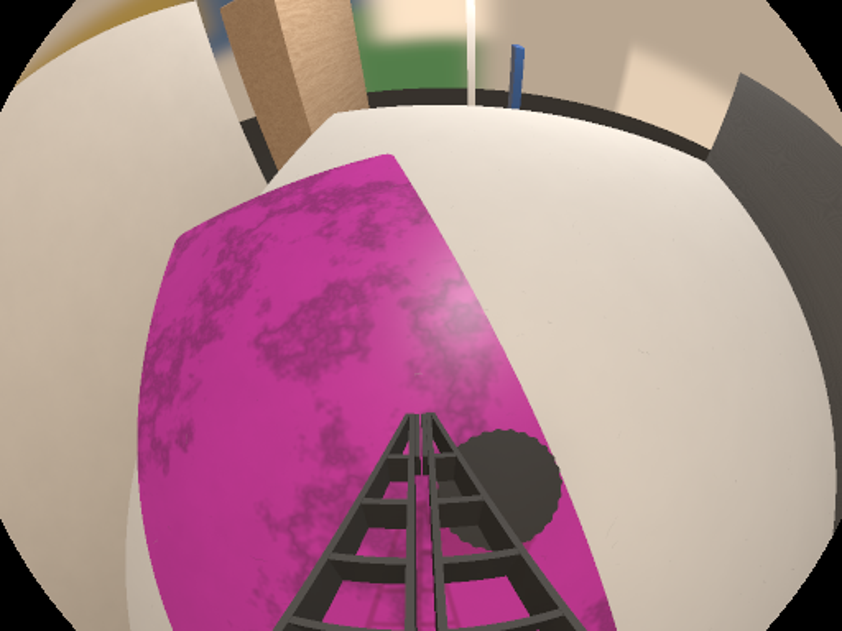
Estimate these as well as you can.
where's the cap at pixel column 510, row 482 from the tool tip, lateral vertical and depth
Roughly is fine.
4 cm right, 3 cm down and 1 cm back, relative to the hand.
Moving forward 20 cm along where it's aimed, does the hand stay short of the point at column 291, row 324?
No.
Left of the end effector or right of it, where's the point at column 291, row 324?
Left, that's it.
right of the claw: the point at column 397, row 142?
No.
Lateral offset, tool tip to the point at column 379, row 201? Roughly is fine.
About 4 cm left, I think.
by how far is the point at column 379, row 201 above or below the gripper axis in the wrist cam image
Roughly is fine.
You need 9 cm up.
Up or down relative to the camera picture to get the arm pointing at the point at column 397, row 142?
It's up.
